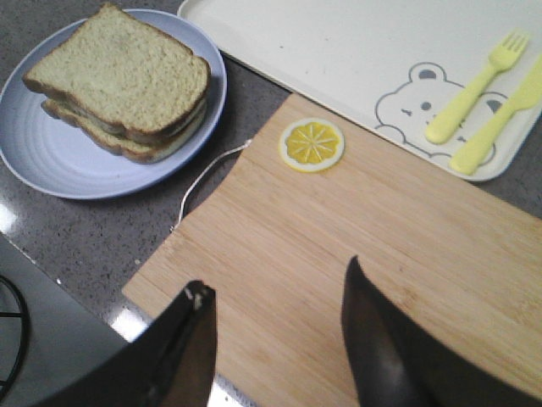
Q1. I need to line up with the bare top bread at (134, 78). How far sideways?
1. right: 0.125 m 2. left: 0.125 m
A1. 2

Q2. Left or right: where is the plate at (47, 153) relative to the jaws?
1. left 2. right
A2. 1

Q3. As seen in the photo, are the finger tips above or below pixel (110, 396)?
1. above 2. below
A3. 1

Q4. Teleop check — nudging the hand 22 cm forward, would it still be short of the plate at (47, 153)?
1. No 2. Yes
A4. 2

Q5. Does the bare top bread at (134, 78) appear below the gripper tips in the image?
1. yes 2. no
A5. 2

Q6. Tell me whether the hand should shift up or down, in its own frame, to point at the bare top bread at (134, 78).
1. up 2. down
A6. 1

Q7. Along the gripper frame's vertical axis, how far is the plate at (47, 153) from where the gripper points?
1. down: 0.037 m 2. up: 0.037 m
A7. 1

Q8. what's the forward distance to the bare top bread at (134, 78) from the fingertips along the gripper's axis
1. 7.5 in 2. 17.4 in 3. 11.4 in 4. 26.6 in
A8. 3

